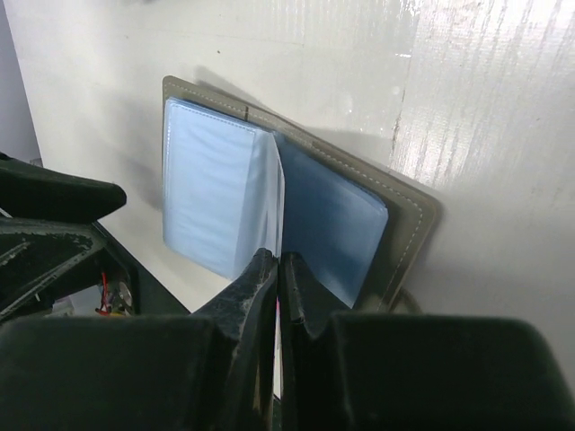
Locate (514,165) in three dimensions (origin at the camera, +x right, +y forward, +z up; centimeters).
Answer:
(7.2, 10.9, 1.5)

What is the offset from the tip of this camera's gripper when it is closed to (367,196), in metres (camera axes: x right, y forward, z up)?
(0.034, -0.015, 0.025)

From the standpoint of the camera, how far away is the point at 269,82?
16.6cm

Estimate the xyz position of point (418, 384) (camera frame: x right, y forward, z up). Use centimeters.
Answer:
(1.1, 2.9, -1.4)

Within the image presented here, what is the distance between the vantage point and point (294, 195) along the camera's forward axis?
0.156 metres

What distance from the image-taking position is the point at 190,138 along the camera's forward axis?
7.27 inches

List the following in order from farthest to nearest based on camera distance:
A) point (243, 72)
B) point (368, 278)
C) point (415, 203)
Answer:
point (243, 72) → point (368, 278) → point (415, 203)

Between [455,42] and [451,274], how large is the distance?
0.081m

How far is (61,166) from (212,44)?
1.271 feet

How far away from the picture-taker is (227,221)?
0.189m

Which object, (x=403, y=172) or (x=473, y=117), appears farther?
(x=403, y=172)

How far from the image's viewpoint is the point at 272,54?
15.9cm

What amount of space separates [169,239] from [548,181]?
0.199 metres

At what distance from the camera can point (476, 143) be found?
114mm

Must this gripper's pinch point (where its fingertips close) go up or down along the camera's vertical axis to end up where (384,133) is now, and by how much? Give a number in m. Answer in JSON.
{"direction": "up", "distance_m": 0.049}

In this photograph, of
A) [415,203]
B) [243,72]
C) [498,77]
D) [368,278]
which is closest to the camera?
[498,77]

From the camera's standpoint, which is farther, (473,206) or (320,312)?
(473,206)

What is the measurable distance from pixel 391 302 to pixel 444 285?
2.3cm

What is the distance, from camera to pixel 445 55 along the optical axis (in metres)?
0.113

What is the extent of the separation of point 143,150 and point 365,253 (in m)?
0.207

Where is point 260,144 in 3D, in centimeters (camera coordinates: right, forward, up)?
(-1.2, 15.8, 3.1)

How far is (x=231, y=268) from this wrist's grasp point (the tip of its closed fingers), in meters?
0.061

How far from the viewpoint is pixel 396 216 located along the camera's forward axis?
0.445 ft

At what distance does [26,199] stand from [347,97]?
209 mm

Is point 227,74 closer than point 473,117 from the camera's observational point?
No

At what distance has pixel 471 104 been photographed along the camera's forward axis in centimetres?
11.2

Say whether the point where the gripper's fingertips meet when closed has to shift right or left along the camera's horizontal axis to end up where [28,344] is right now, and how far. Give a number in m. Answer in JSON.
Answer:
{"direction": "left", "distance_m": 0.020}
